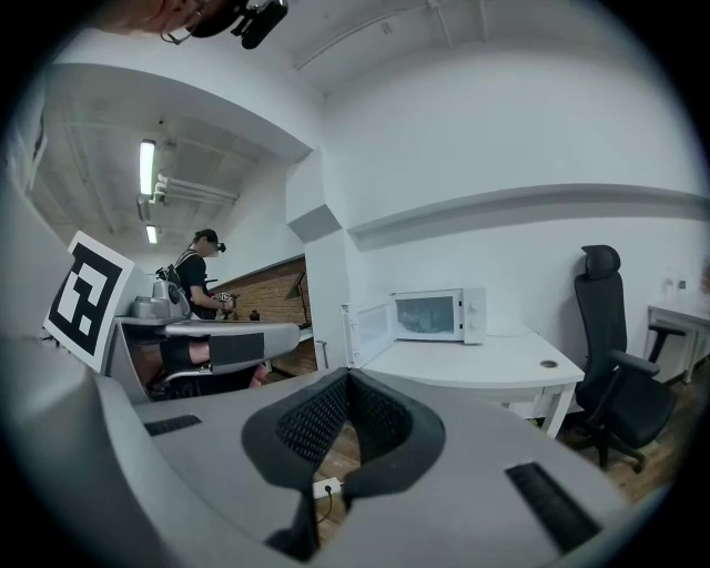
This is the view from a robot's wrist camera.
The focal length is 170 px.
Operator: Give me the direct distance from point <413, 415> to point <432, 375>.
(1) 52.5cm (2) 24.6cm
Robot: 1
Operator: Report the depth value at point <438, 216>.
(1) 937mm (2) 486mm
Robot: 1
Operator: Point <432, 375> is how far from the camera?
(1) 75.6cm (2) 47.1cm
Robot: 2
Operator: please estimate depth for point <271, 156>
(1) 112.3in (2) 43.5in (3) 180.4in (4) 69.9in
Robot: 4
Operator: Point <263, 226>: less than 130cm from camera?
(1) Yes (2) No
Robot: 2
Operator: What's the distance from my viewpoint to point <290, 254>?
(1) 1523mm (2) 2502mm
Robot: 1
